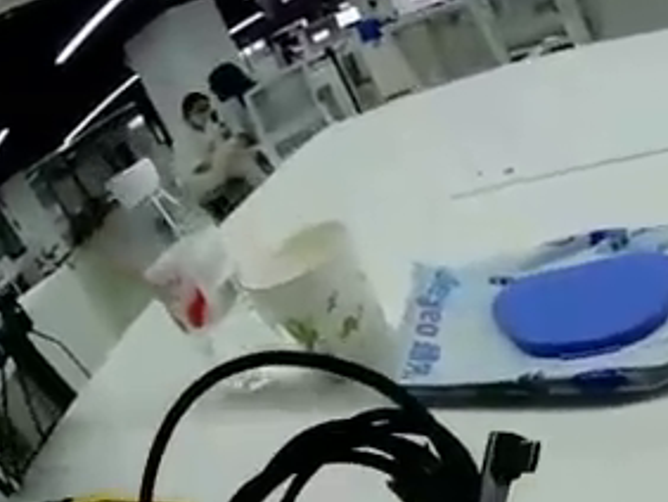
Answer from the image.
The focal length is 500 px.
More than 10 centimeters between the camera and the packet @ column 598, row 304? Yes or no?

Yes.

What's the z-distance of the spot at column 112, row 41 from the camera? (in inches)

213 inches, roughly.

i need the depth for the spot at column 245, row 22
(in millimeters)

I'd say 5734 millimeters.

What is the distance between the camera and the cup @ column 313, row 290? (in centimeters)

That's 28 centimeters.

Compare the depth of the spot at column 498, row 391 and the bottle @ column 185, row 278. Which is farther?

My answer is the bottle @ column 185, row 278.

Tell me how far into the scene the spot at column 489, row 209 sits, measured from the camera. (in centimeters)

Estimated at 42 centimeters.

